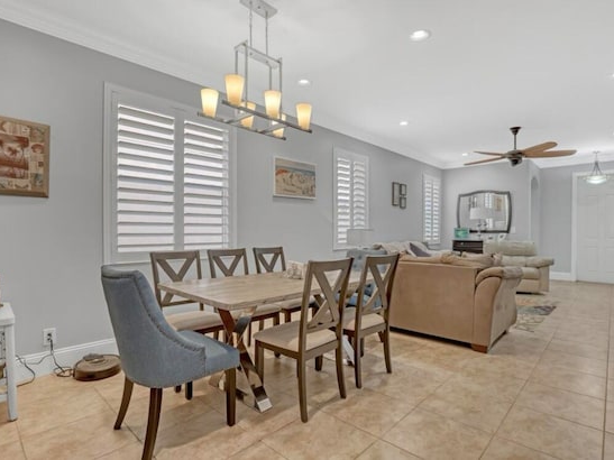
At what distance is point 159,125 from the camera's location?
329 cm

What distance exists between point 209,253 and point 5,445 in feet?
5.87

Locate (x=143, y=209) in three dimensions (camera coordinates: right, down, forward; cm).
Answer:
(-146, -19, 320)

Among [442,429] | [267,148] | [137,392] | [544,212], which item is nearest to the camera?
[442,429]

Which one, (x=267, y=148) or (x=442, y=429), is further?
(x=267, y=148)

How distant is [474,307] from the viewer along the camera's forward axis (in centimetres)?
345

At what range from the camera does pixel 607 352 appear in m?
3.38

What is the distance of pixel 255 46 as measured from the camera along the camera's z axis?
3.10m

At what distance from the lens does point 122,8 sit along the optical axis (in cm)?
256

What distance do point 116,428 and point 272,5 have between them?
2.85m

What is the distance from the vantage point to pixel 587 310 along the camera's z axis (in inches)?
202

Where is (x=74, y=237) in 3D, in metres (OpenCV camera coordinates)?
(-1.85, 0.06, 2.84)

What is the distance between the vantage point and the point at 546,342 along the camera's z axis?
3689 millimetres

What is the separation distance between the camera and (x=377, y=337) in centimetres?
384

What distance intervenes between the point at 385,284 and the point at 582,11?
2.40m

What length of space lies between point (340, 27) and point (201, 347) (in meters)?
2.52

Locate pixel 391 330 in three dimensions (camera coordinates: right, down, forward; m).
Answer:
(0.95, 1.14, 4.11)

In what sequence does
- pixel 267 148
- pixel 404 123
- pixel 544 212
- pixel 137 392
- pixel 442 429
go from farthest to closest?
pixel 544 212 > pixel 404 123 > pixel 267 148 > pixel 137 392 > pixel 442 429

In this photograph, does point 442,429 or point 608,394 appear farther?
point 608,394

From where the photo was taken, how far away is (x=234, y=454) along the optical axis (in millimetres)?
1833

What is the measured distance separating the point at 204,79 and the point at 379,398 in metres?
3.32

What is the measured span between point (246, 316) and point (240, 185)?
1953 millimetres

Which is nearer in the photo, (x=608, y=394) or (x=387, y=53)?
(x=608, y=394)
